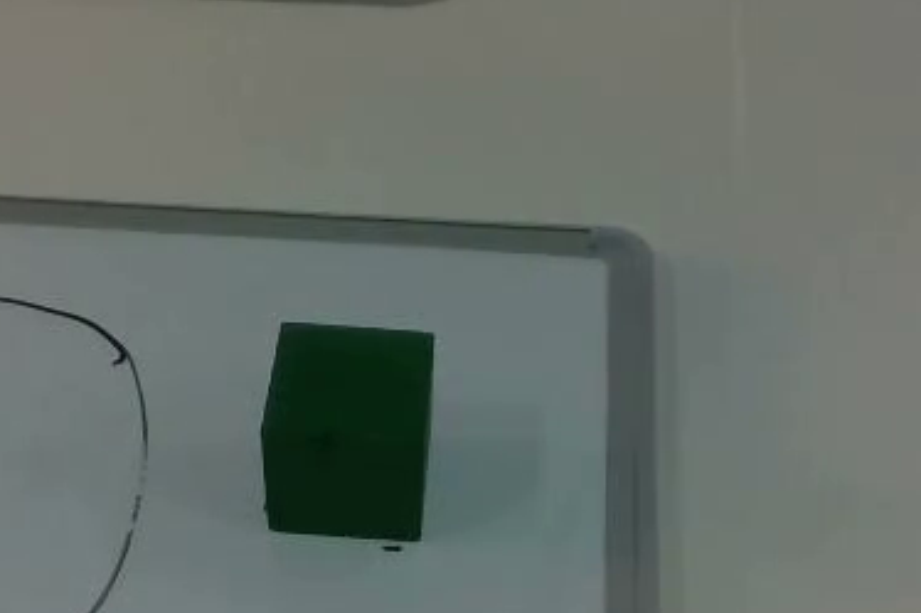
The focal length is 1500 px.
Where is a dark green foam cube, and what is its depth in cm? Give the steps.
Position in the image: (348, 404)
Edges: (338, 535), (353, 329)
Size in the image = sqrt((353 - 338)**2 + (535 - 329)**2) = 207 px
True size ~ 6.7 cm
Distance from the camera = focal length * true size / size in the image = 1500 * 6.7 / 207 = 48.6 cm
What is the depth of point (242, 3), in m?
0.717
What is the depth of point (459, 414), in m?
0.528
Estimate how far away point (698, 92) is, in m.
0.665
